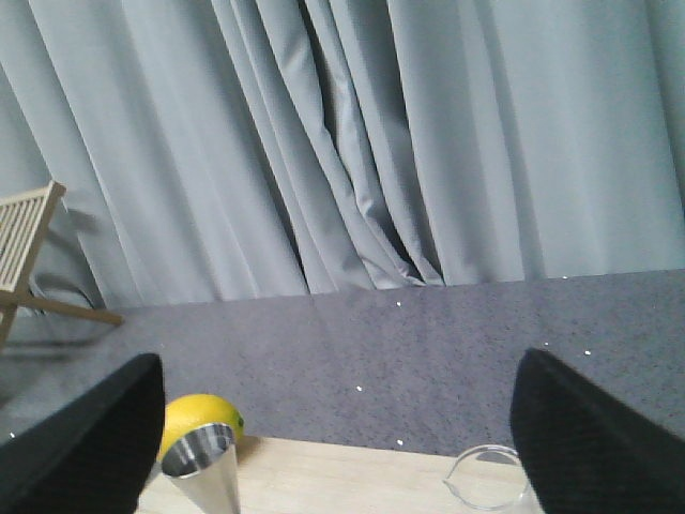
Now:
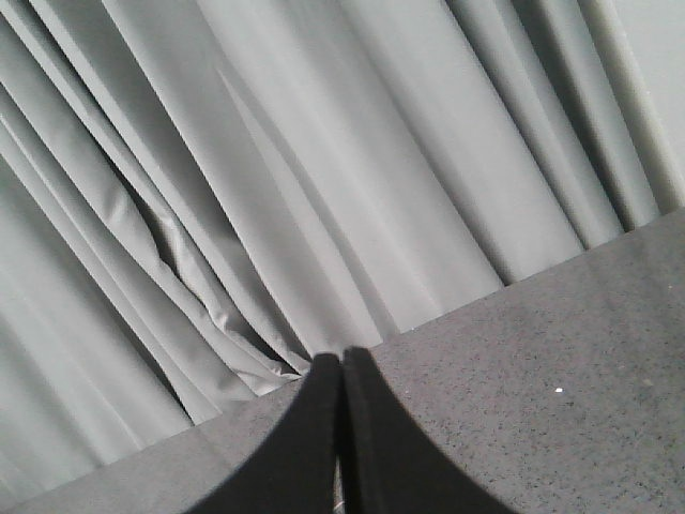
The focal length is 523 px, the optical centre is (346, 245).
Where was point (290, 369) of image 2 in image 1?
[417, 275]
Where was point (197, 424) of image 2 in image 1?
[313, 293]
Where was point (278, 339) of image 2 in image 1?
[415, 242]
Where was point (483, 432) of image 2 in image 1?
hidden
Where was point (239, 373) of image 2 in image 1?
[364, 260]
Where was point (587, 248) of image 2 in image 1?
out of view
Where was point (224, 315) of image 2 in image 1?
[369, 200]
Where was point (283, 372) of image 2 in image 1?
[409, 274]
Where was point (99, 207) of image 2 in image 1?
[279, 51]
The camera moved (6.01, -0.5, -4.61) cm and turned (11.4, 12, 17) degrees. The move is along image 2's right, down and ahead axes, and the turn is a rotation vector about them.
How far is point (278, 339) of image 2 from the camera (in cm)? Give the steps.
Same point in image 1: (415, 242)
Lens distortion: small
With the camera's turn undone = (415, 242) rotated by (-11.4, -12, -17) degrees = (318, 342)
Parallax in x = 318 - 278 = 40 px
Pixels from centre = 318 - 346 = -28 px
Depth = (focal length · move right - pixels from centre · move ahead) / parallax = (523 · 6.01 - (-28) · (-4.61)) / 40 = (3143.23 - 129.08) / 40 = 3014.15 / 40 = 75.4 cm
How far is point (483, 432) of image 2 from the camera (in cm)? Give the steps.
Same point in image 1: hidden, so can't triangulate
Depth by eye ≈ 47.4 cm
